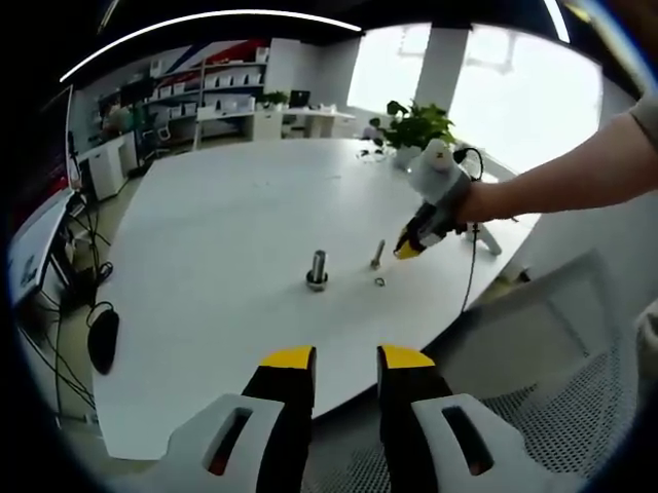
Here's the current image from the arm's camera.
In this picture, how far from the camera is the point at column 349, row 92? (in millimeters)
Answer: About 3489 mm
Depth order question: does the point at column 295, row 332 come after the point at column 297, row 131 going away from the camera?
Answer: No
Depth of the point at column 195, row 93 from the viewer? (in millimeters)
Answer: About 2879 mm
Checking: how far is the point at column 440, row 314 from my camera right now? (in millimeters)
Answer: About 342 mm
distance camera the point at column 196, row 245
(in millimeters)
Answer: About 362 mm
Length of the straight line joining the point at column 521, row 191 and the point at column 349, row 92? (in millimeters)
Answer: About 4494 mm
